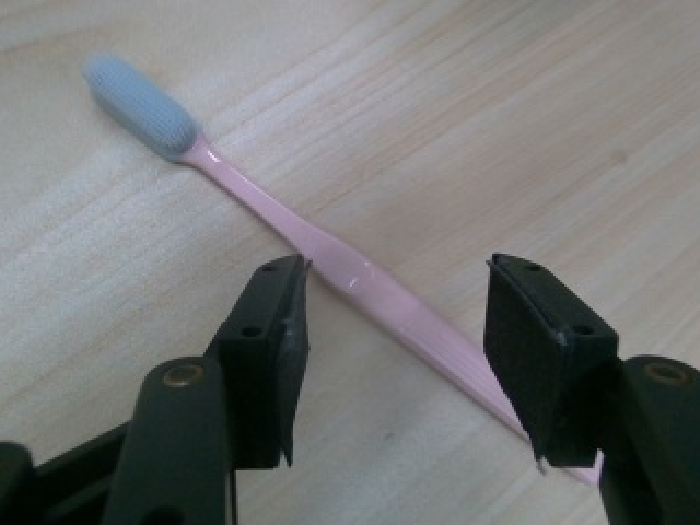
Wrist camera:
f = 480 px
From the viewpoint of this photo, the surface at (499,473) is 0.148m away.
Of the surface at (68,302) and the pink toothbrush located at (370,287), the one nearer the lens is the surface at (68,302).
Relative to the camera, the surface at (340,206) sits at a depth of 0.135m.
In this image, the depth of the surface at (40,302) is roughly 0.114m.
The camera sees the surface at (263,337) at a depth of 0.071m.
